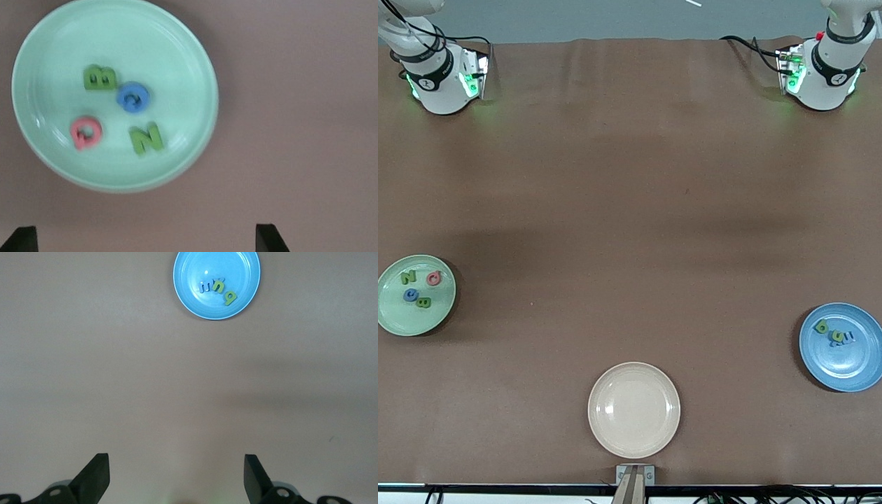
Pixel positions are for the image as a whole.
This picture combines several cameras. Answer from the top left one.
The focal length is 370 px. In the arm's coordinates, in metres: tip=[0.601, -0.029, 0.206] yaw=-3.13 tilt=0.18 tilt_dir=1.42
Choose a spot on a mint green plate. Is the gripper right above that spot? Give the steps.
Mint green plate: pixel (46, 37)
Spot straight below the gripper: (164, 94)
Error right in the picture ≈ -0.108 m
Error up in the picture ≈ 0.058 m
Picture right, in the arm's axes = (cos(yaw), sin(yaw)) = (cos(-3.13), sin(-3.13)) = (-1.000, -0.012)
Picture up, in the arm's axes = (-sin(yaw), cos(yaw)) = (0.012, -1.000)
Move = error right * picture right + error up * picture up = -0.108 * (-1.000, -0.012) + 0.058 * (0.012, -1.000) = (0.109, -0.057) m
Target = tip + move = (0.601, -0.029) + (0.109, -0.057) = (0.710, -0.086) m
Distance to move = sqrt(0.109^2 + (-0.057)^2) = 0.123 m
Lined up (within 0.02 m)? 0.123 >= 0.02, so no
